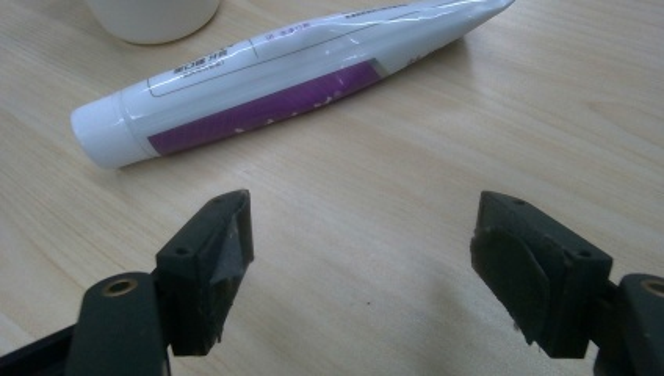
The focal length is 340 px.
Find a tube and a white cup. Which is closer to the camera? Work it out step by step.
Tube: at (284, 72), depth ~ 14.4 cm
White cup: at (144, 21), depth ~ 17.5 cm
Compare the depths: 14.4 < 17.5
Closer to the camera: tube
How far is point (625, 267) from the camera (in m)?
0.121
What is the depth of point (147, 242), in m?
0.133
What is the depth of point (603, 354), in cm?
6.3
